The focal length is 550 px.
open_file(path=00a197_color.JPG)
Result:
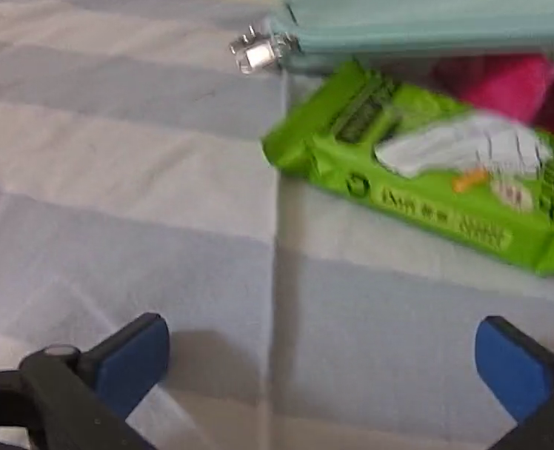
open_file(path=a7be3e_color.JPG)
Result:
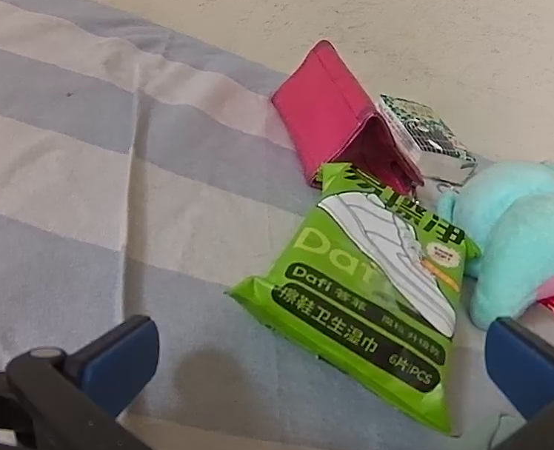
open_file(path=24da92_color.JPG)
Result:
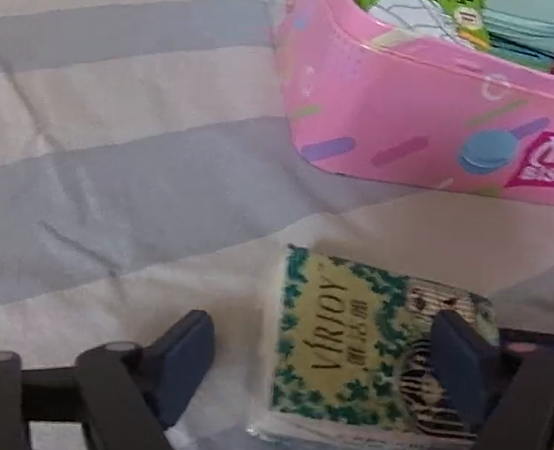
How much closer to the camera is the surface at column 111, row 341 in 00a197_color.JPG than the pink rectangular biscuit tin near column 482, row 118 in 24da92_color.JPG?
8.8 centimetres
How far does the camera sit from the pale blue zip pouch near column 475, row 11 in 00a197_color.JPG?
about 23.4 centimetres
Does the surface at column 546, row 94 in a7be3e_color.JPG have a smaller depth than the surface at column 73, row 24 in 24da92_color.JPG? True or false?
false
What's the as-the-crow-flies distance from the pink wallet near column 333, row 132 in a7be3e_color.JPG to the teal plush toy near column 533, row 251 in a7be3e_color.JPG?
about 11.7 centimetres
